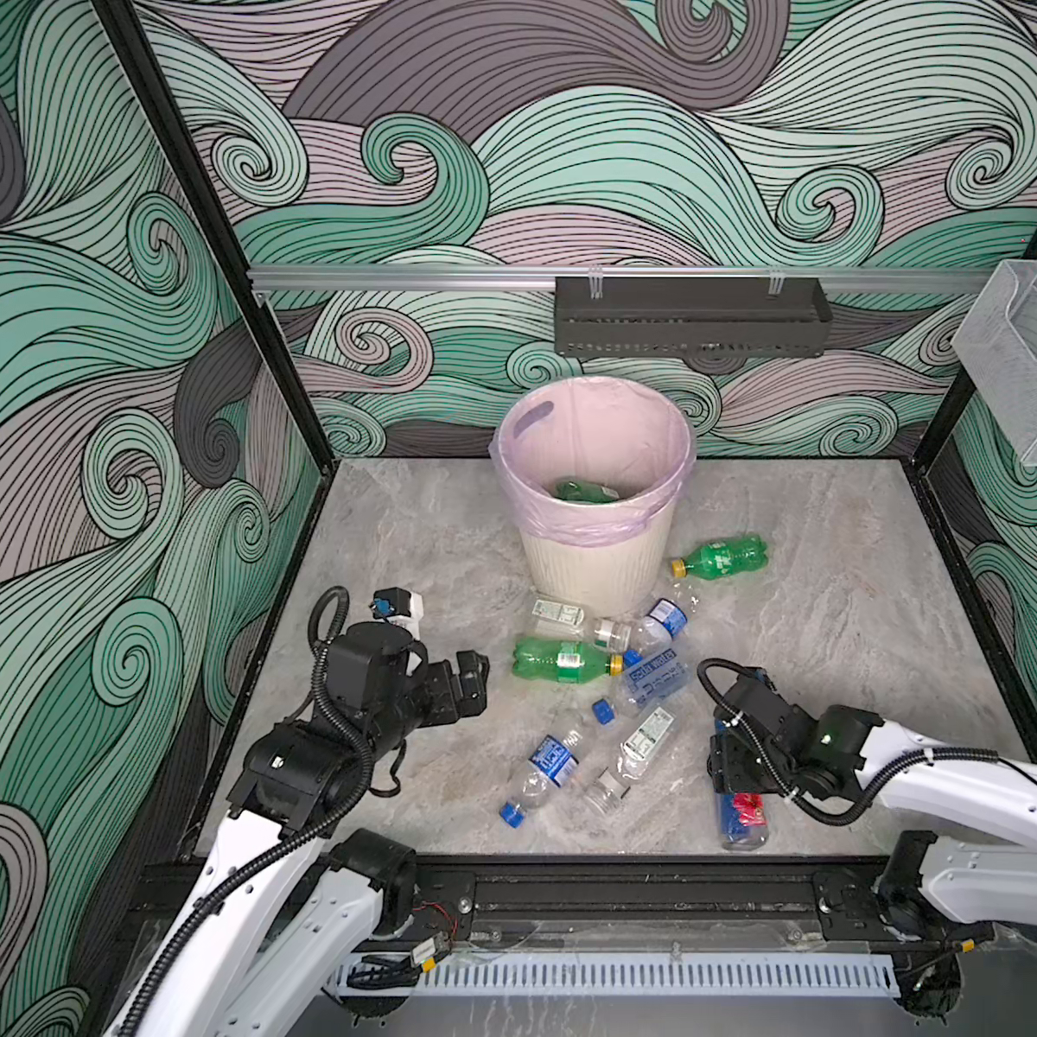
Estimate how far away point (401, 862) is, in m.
0.663
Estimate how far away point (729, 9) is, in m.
0.728
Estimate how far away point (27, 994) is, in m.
0.623
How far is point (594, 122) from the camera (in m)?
0.824
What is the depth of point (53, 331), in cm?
65.2
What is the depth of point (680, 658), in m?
0.911
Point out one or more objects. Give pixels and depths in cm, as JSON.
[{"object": "green bottle near bin", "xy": [745, 554], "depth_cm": 103.3}, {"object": "white ribbed waste bin", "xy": [613, 576], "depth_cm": 91.5}]
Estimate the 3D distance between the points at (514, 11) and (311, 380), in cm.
67.3
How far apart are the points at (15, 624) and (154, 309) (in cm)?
41.1
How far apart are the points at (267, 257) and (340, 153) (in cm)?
21.9
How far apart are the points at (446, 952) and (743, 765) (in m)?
0.400
